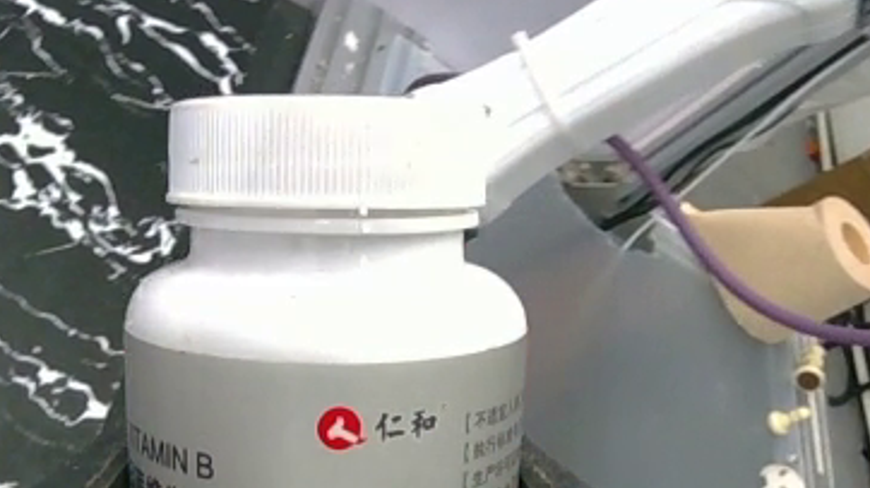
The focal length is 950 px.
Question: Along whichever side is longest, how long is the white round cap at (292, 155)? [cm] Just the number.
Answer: 3.6

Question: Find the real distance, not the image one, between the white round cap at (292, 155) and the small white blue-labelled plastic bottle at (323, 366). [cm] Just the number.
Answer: 2.2

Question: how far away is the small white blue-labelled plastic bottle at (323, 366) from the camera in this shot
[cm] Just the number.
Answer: 9.7

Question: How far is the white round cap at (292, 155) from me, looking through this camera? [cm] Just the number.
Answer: 9.9

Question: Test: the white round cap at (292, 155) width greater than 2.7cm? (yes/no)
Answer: no

